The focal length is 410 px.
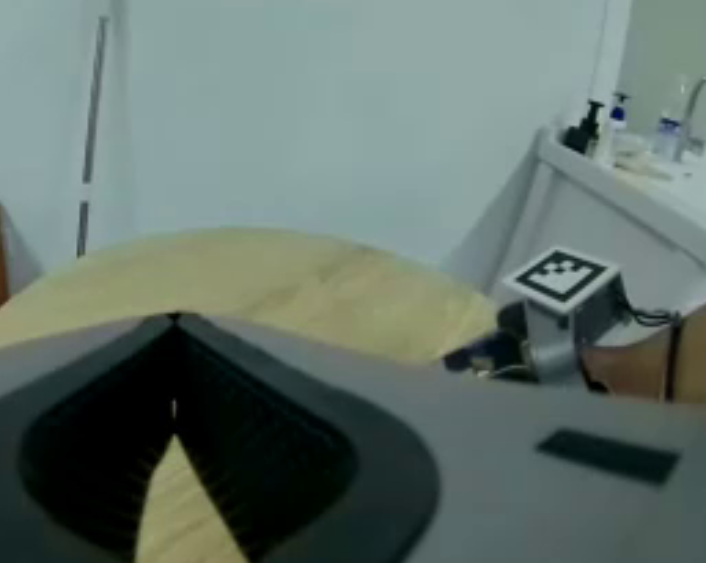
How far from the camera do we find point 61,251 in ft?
2.818

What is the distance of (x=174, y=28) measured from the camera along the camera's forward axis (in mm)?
628

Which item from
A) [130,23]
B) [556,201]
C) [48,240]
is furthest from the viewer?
[556,201]

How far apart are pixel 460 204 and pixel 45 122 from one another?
0.989 meters

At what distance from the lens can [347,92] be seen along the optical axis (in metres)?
0.814

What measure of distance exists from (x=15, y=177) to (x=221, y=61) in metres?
0.559

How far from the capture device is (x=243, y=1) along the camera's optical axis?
2.094 feet

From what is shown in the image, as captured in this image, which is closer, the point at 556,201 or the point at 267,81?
the point at 267,81

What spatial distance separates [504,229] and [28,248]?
3.990ft

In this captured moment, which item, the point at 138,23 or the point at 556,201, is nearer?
the point at 138,23

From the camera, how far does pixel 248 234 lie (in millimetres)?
585

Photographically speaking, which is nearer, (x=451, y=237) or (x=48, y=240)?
(x=48, y=240)

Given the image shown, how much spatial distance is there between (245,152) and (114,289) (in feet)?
1.653

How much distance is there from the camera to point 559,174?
3.313ft

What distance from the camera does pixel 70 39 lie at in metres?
0.571

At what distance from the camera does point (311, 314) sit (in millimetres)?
481

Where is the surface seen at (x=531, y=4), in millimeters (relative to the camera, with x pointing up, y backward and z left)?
(555, -826, -445)

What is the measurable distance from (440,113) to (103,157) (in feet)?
2.470

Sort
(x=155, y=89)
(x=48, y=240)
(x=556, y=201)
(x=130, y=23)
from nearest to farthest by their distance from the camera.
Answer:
(x=130, y=23) → (x=155, y=89) → (x=48, y=240) → (x=556, y=201)

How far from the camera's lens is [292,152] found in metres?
0.858

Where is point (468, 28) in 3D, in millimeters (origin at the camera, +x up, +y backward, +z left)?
(498, -813, -281)

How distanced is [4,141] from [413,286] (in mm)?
862

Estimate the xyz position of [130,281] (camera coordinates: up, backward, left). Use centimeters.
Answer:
(-1.3, -43.6, 24.2)
